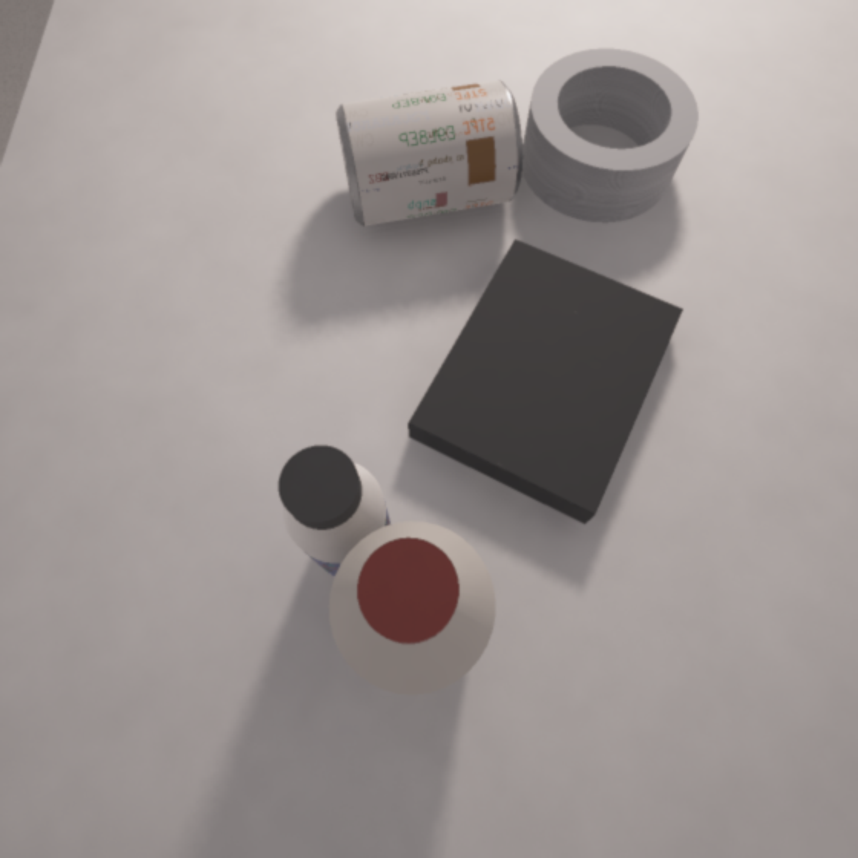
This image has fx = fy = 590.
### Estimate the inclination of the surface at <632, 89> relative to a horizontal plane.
about 90 deg

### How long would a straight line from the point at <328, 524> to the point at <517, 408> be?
about 6 inches

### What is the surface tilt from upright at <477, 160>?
about 33 deg

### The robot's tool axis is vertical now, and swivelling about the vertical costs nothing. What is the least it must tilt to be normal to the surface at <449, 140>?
about 36 deg

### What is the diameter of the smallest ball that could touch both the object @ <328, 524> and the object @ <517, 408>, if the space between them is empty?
about 2 inches

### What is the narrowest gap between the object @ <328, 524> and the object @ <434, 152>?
about 7 inches

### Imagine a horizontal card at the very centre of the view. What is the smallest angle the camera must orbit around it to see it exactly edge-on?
about 69 deg

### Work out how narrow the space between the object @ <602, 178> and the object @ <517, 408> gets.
about 2 inches

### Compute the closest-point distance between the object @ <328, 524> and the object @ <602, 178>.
about 10 inches

